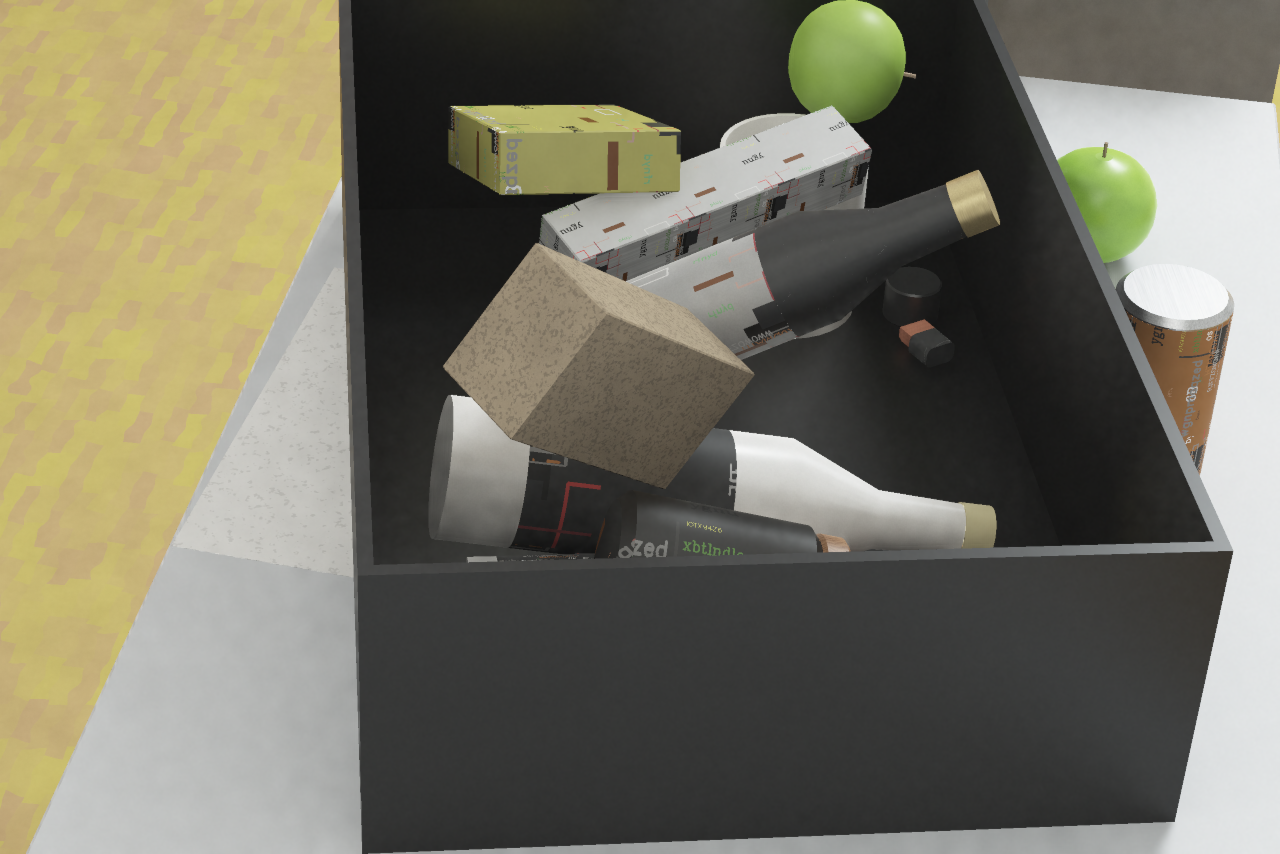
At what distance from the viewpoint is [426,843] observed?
4.311 feet

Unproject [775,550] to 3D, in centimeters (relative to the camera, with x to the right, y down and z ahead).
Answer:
(6.6, 6.0, 133.7)

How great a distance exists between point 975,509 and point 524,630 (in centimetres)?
33.8

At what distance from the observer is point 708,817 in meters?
1.323

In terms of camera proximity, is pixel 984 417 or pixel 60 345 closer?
pixel 984 417

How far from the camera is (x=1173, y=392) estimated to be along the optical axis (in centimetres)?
153.1

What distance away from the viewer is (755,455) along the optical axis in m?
1.440

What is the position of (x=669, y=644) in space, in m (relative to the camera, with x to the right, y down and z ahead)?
(0.014, 0.100, 1.257)

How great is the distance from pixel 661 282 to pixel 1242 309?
1.663 feet

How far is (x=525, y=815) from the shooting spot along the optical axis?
4.298 feet

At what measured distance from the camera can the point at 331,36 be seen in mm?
3685

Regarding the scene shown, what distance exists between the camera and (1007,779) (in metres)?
1.329

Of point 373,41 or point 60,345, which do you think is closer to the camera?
point 373,41

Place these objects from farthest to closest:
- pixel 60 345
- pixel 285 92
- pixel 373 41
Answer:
pixel 285 92, pixel 60 345, pixel 373 41

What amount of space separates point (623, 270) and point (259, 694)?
0.325 meters

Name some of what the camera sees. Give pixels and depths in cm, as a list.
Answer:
- plug (927, 343): 166.8 cm

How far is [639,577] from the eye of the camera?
1233 millimetres

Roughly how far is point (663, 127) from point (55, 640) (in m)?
1.281
